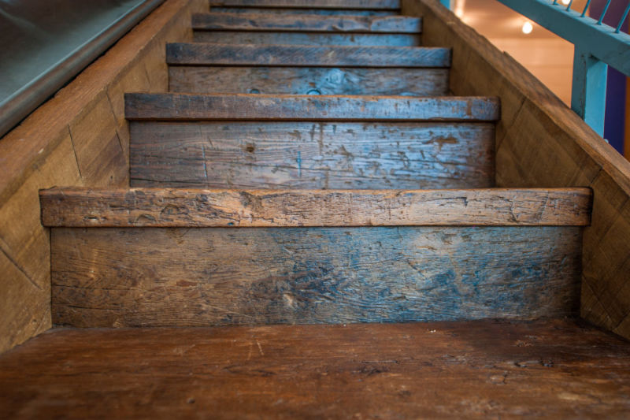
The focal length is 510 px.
how long the worn wooden plank seen at <315, 208> in real life

0.850 m.

depth from camera for the worn wooden plank seen at <315, 208>

0.804 m.

